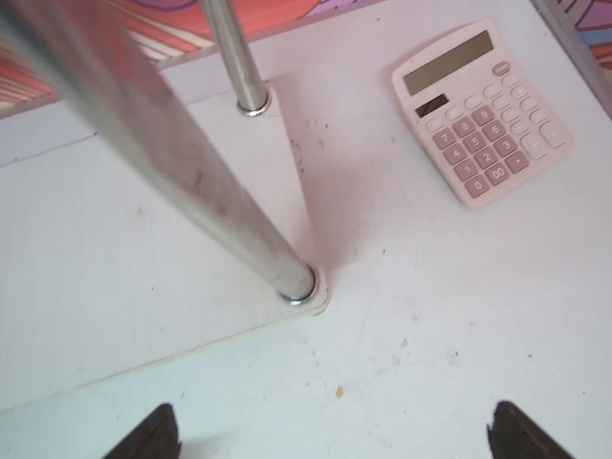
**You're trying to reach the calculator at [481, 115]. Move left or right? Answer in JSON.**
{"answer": "right"}

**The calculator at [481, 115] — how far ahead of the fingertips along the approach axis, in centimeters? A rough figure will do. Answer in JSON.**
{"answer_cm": 28}

